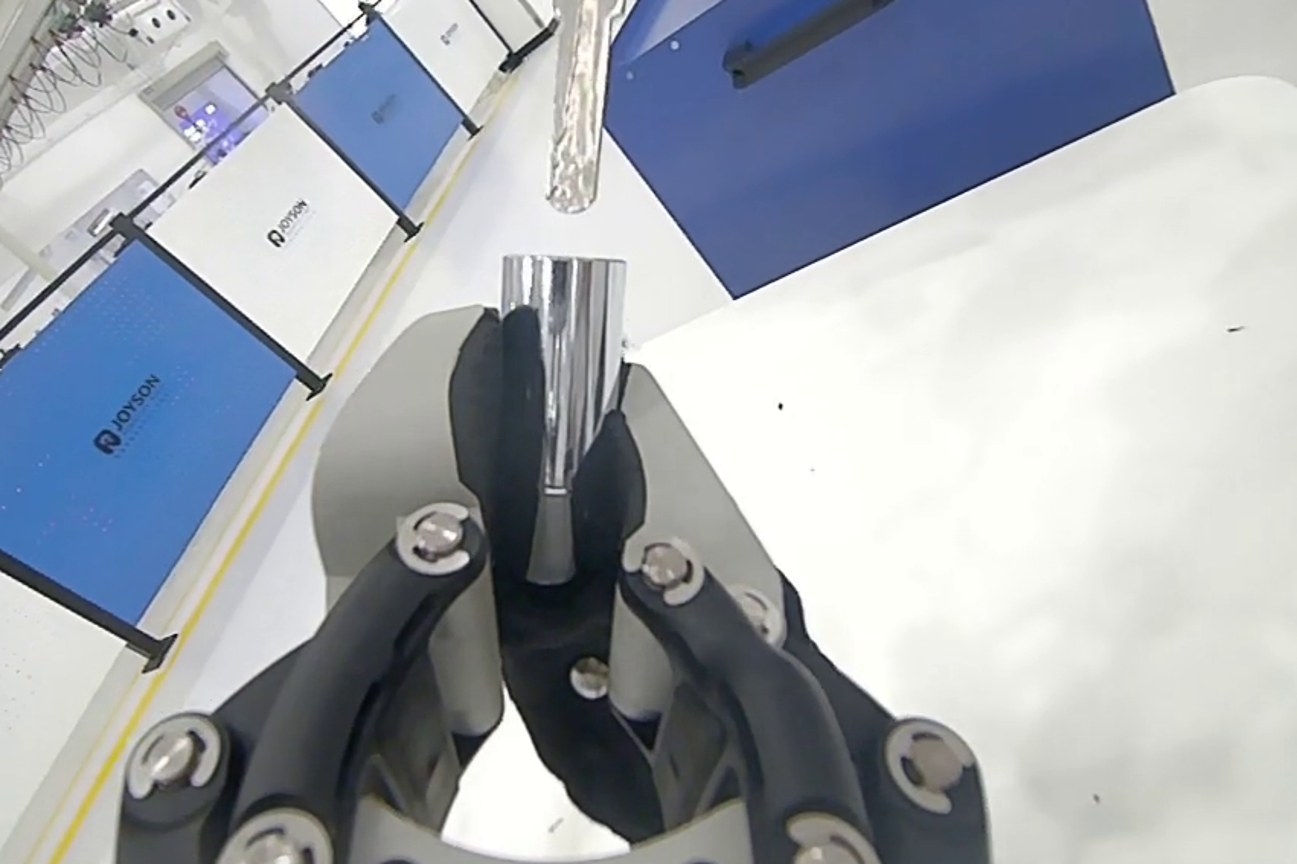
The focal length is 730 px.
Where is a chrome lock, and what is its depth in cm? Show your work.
Pixel: (557, 360)
Opposite edges: (563, 255), (563, 576)
Size in pixels = 576 − 255 = 321 px
True size ≈ 4.7 cm
Distance = focal length × true size ÷ size in pixels = 730 × 4.7 ÷ 321 = 10.7 cm
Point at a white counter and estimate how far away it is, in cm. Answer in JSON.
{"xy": [1154, 512], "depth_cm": 32.6}
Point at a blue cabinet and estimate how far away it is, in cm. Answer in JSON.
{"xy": [896, 22], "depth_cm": 54.6}
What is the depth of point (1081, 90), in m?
0.538
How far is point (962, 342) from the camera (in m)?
0.471
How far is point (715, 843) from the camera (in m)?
0.062
